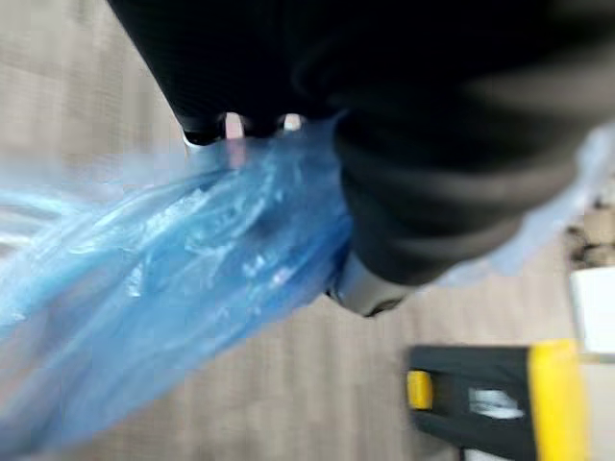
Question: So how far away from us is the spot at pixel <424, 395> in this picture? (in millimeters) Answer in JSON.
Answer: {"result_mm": 1058}

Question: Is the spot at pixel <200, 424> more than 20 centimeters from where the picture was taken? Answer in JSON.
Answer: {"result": true}

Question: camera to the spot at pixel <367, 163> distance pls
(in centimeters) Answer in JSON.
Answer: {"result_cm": 6.0}

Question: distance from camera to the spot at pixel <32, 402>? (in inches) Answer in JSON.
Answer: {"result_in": 7.7}

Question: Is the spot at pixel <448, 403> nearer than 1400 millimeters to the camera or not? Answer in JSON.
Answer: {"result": true}

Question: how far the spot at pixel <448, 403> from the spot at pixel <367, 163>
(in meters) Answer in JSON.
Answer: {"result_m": 1.181}

